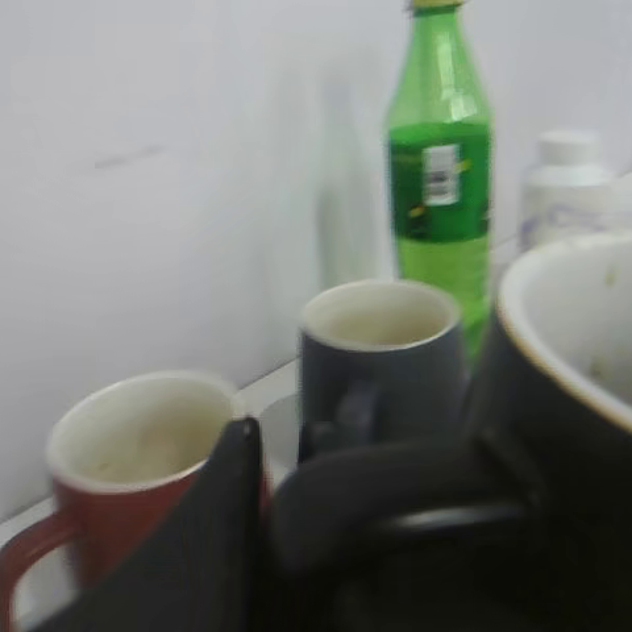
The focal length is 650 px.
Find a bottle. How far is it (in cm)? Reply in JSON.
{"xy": [440, 112], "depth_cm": 35.8}
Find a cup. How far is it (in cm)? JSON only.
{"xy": [133, 444], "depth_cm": 29.5}
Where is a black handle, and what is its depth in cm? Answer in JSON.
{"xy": [366, 500], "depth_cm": 7.0}
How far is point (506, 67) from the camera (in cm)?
55.1
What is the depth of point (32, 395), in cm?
34.2
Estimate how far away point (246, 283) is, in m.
0.423
